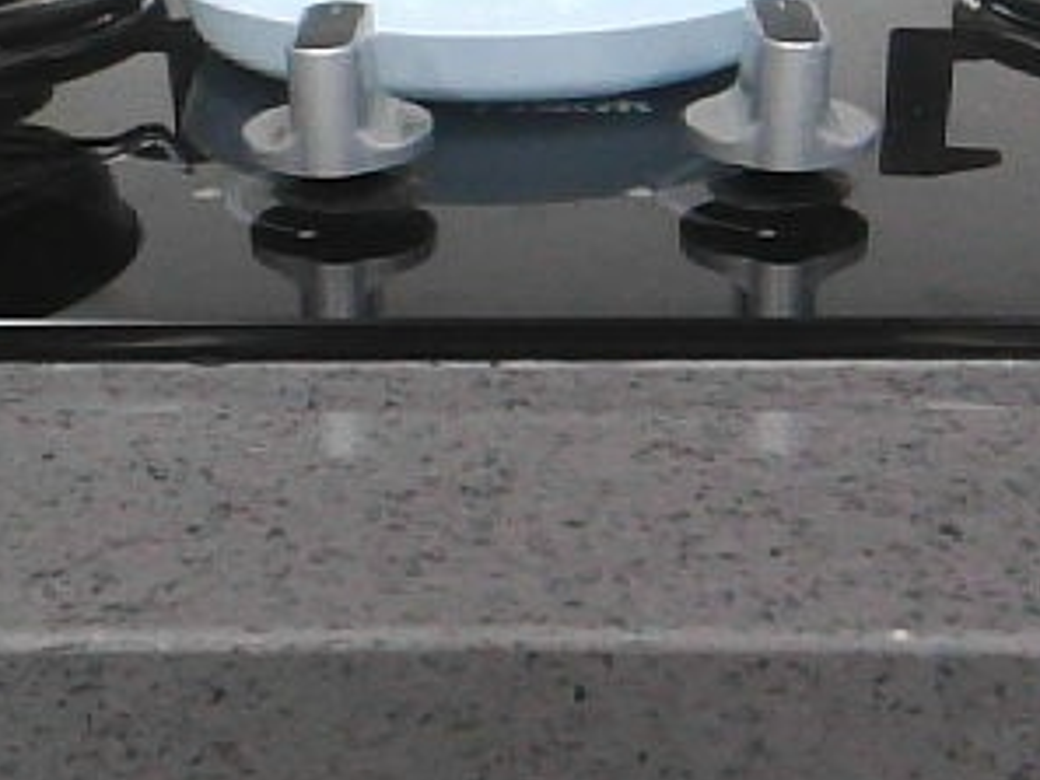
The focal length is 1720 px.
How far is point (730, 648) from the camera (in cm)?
23.2
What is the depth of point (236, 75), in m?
0.453
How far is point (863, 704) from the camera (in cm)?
23.5
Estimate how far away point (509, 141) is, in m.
0.427
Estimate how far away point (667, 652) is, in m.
0.232
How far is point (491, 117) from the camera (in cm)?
42.8
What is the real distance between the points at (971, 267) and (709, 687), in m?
0.650
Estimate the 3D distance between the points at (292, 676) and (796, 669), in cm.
6.8
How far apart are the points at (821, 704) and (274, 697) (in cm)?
7.5
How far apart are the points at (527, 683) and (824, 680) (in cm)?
4.0
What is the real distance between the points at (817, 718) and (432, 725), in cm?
5.3
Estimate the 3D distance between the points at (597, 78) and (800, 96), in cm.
9.1
